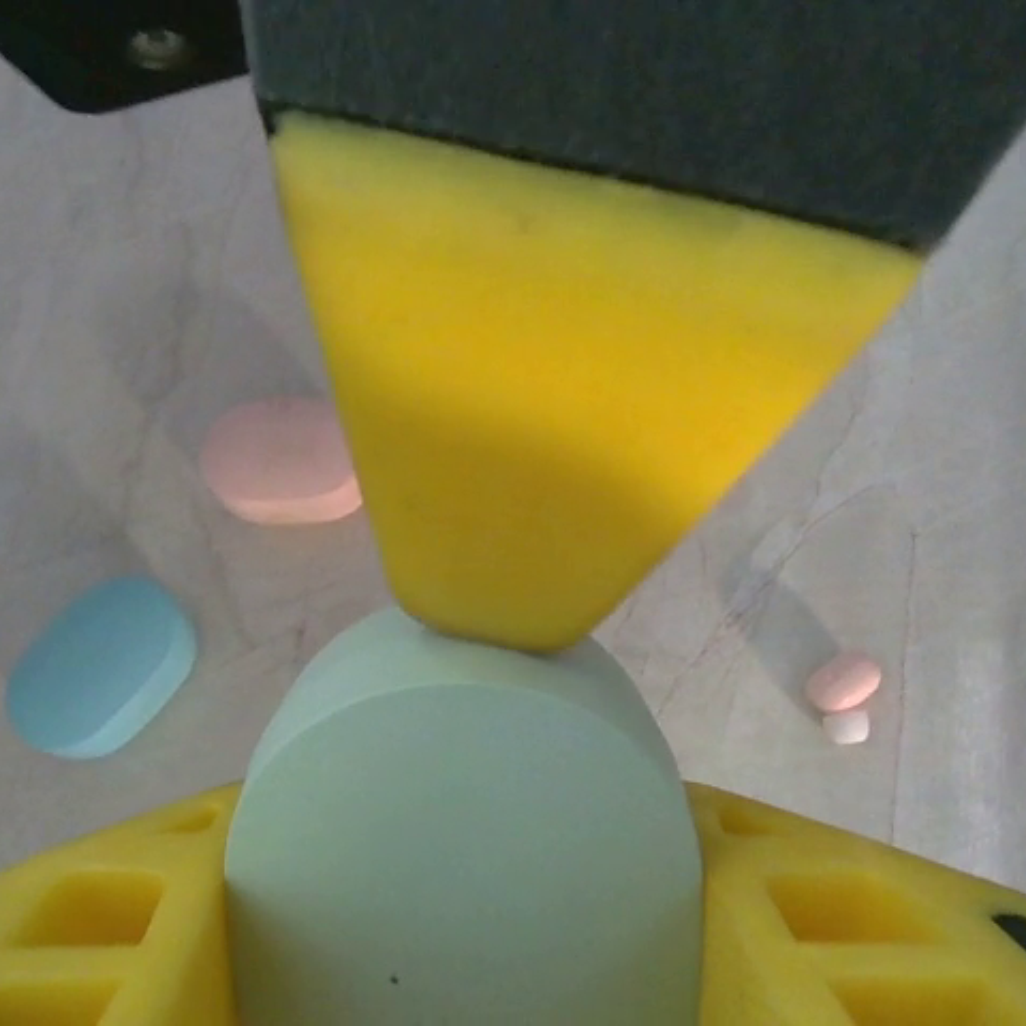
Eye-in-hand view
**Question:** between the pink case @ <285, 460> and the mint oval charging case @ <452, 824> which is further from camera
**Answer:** the pink case

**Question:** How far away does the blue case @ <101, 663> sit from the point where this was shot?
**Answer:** 25.4cm

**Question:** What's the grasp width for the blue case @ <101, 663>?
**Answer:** 5.9cm

